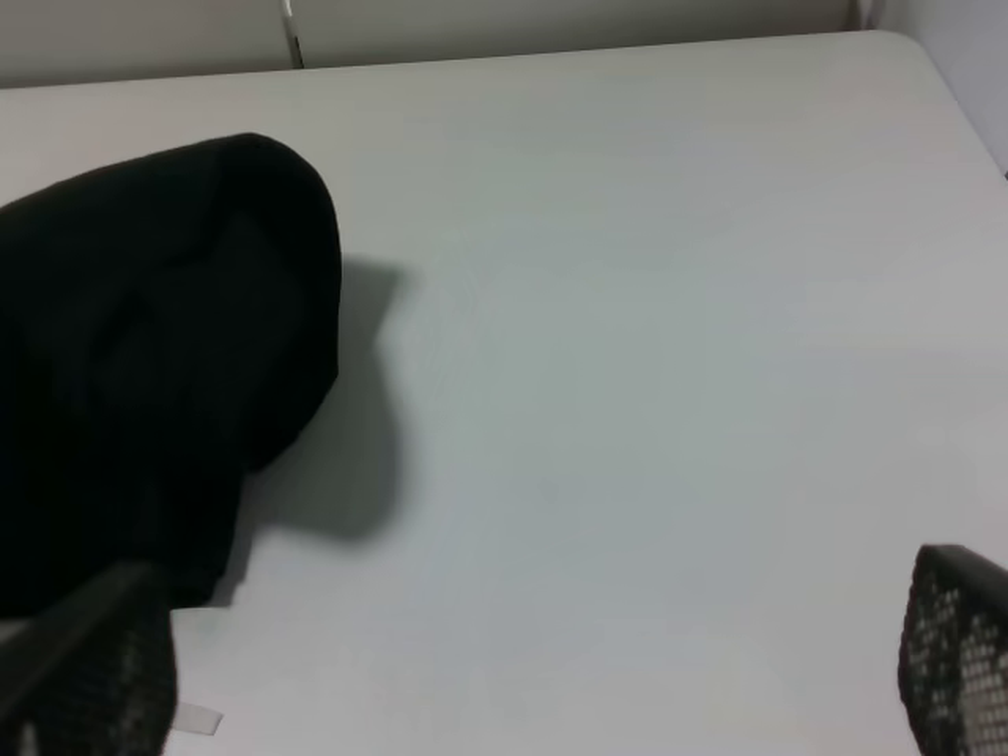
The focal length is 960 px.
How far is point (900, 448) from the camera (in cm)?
45.0
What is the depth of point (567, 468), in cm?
44.9
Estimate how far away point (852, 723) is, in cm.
36.7
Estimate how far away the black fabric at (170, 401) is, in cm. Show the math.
Actual size ≈ 18.1 cm
Edge pixels: (170, 151), (170, 575)
Size in the image = 575 - 151 = 424 px
Depth = focal length · actual size / size in the image = 960 · 18.1 / 424 = 41.0 cm
